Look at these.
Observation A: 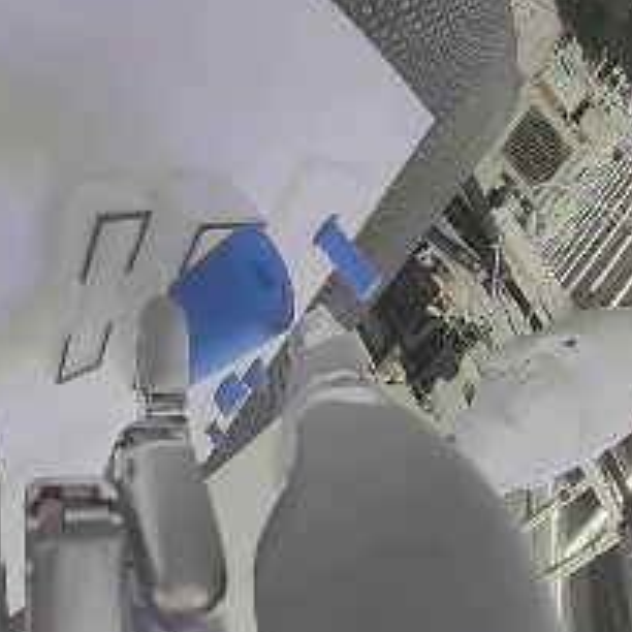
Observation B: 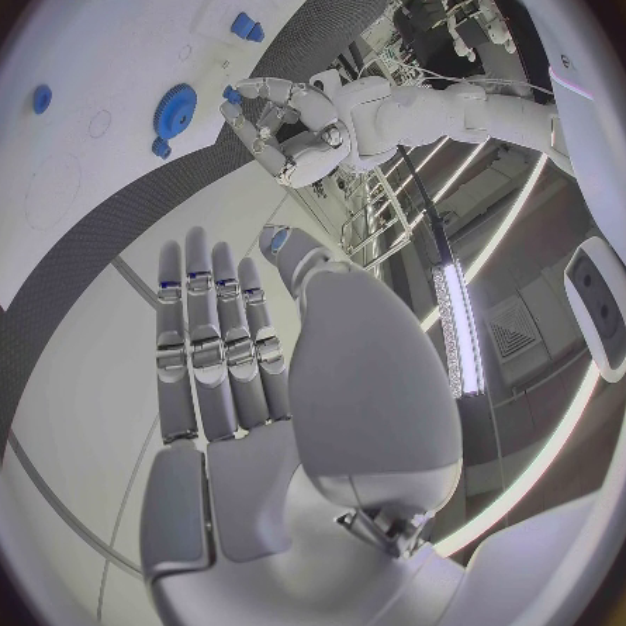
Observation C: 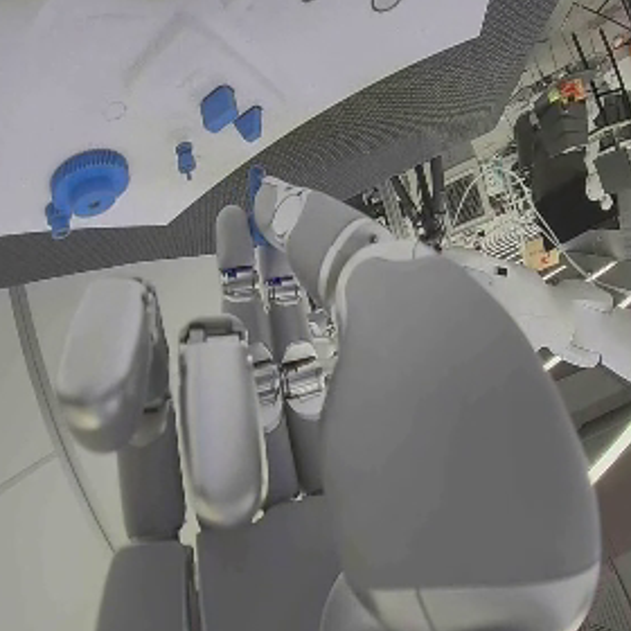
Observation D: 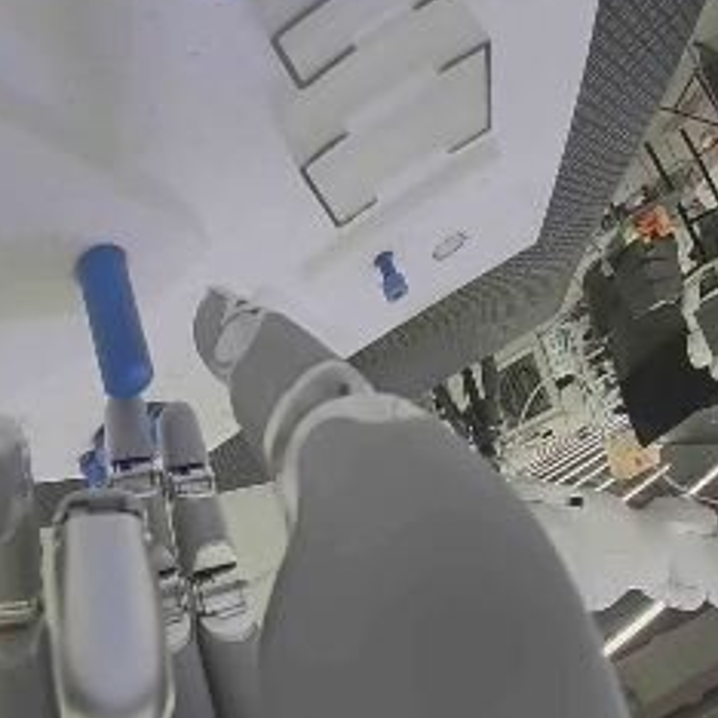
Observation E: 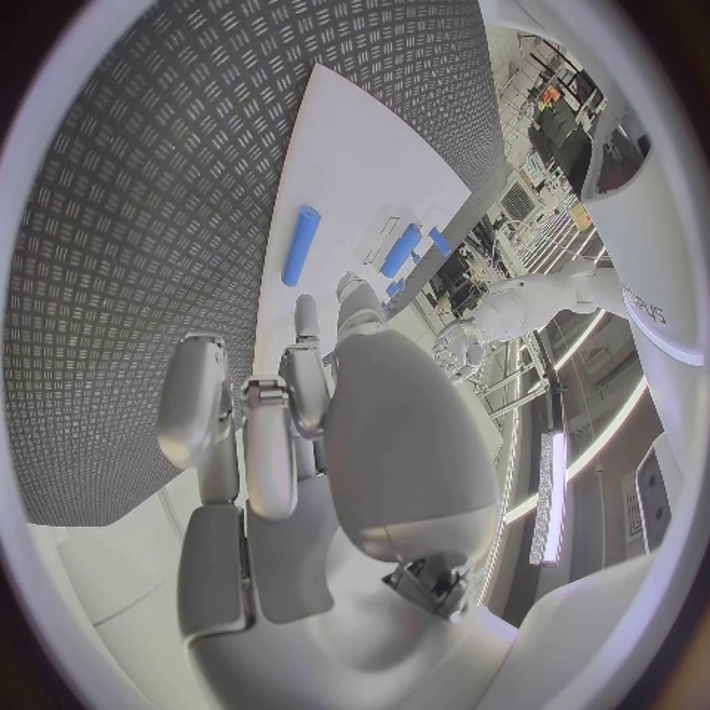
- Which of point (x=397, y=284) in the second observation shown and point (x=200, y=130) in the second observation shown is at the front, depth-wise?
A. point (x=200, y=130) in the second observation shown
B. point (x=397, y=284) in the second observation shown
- A.
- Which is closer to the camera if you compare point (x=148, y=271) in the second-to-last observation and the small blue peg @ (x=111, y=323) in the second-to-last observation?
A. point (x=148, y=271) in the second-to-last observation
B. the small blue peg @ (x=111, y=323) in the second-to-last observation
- B.
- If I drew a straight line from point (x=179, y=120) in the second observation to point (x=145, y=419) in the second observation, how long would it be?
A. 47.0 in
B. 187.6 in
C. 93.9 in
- A.
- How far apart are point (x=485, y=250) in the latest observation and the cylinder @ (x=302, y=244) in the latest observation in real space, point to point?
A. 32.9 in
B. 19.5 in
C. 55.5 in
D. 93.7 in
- A.
